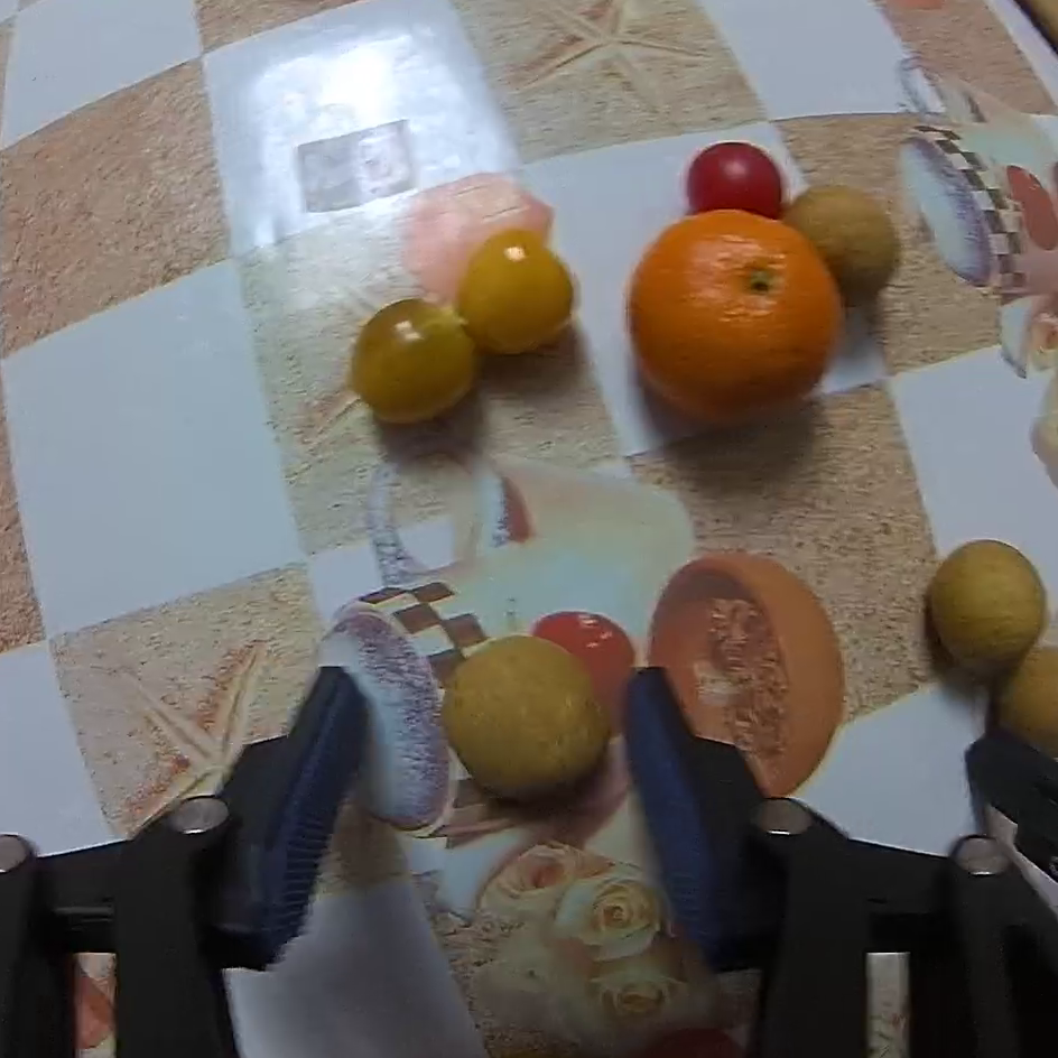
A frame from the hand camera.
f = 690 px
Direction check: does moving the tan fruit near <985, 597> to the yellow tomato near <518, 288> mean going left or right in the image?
Left.
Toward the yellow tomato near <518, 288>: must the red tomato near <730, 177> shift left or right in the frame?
Left.
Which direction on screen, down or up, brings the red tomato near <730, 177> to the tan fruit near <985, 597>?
Down.
